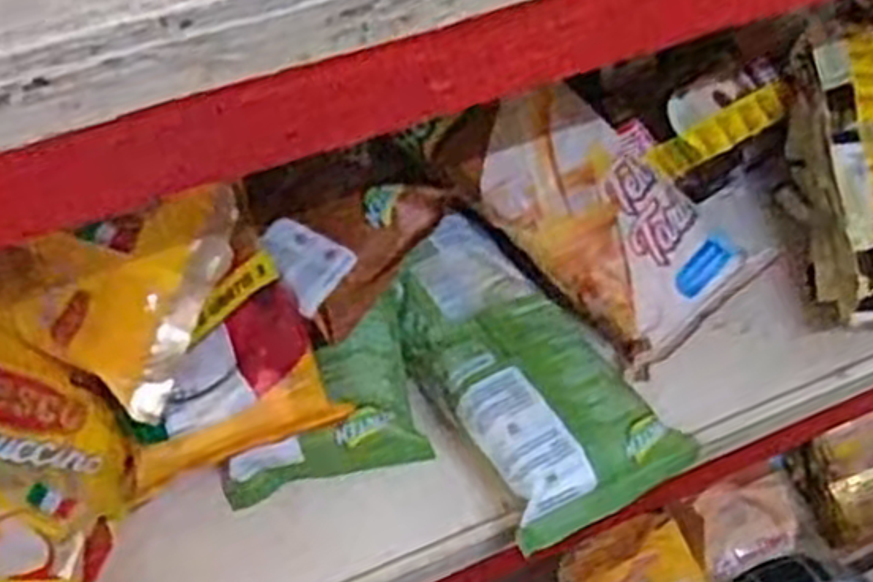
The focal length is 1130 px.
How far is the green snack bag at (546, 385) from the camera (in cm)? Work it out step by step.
Edges: (439, 221), (619, 513)
Actual size ≈ 20.7 cm
Apparent size = sqrt((619 - 439)^2 + (513 - 221)^2) = 343 px
Depth = focal length * actual size / apparent size = 1130 * 20.7 / 343 = 68.2 cm
